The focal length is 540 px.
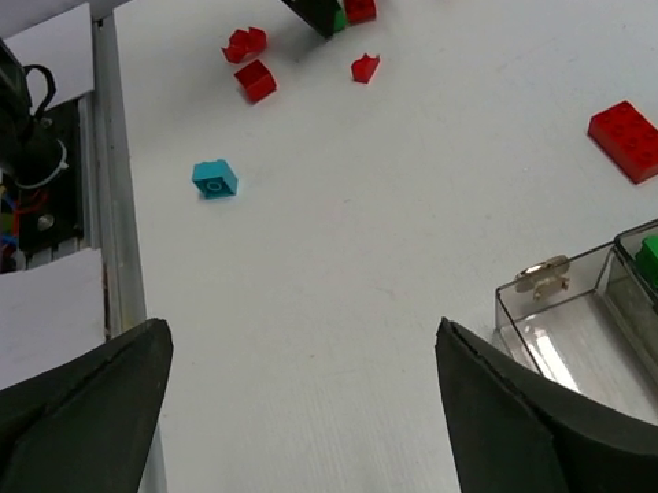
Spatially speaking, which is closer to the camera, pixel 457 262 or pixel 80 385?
pixel 80 385

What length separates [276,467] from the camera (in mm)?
380

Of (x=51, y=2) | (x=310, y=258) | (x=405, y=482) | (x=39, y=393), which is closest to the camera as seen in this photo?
(x=39, y=393)

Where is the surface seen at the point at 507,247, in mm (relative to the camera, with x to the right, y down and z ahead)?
(140, 1, 420)

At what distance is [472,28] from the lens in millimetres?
548

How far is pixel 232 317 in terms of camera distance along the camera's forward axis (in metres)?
0.452

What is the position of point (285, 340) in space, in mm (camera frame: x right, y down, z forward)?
(-35, 76, 429)

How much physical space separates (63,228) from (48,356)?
13.7 centimetres

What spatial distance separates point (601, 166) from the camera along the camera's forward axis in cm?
43.4

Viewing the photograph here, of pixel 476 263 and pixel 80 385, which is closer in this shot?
pixel 80 385

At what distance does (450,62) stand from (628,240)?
0.272 metres

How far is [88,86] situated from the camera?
66.1 cm

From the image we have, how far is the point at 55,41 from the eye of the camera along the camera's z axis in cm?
73.0

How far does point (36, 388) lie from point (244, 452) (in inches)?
12.78

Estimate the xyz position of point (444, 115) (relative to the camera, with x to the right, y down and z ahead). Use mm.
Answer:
(107, -120, 501)

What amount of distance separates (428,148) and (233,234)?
0.633ft

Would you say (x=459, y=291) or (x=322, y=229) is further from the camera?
(x=322, y=229)

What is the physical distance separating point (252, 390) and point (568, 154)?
32.1cm

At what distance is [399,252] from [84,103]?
44.7 cm

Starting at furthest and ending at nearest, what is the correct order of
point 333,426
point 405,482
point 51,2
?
point 51,2, point 333,426, point 405,482

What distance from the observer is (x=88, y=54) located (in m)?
0.696

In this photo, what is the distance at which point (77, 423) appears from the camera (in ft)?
0.299

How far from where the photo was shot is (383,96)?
1.746 ft
